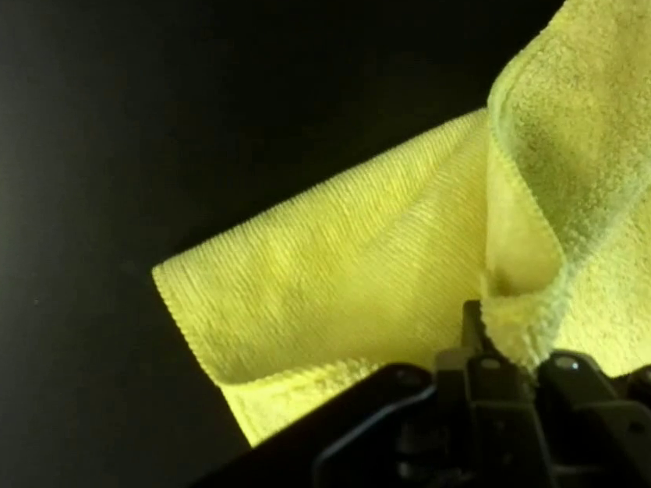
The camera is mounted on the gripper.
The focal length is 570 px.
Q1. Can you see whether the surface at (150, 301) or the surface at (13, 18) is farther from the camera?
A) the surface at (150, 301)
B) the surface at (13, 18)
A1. A)

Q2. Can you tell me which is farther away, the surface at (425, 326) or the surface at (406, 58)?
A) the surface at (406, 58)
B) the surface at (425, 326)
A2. A)

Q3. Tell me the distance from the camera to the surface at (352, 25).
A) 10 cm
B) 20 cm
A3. B)

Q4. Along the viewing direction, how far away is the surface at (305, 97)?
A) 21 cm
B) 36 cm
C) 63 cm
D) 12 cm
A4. A)

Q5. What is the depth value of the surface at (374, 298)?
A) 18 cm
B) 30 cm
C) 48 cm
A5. A)

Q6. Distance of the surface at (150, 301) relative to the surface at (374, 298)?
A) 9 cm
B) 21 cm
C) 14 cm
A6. A)

